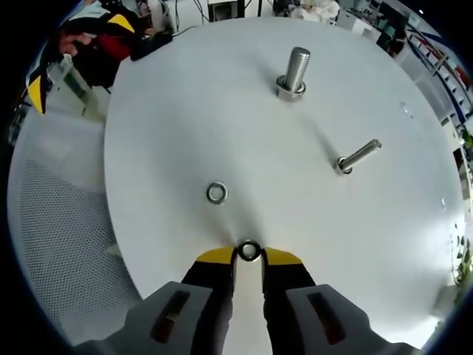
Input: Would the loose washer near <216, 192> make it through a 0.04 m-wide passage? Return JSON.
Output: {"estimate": true}
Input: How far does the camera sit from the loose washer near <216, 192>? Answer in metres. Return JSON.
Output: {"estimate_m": 0.134}
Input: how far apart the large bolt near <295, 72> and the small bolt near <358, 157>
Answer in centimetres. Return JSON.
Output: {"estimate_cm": 10.2}
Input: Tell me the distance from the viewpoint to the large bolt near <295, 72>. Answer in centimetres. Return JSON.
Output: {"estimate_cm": 12.5}
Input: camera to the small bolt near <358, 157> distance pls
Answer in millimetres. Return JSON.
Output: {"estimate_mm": 107}
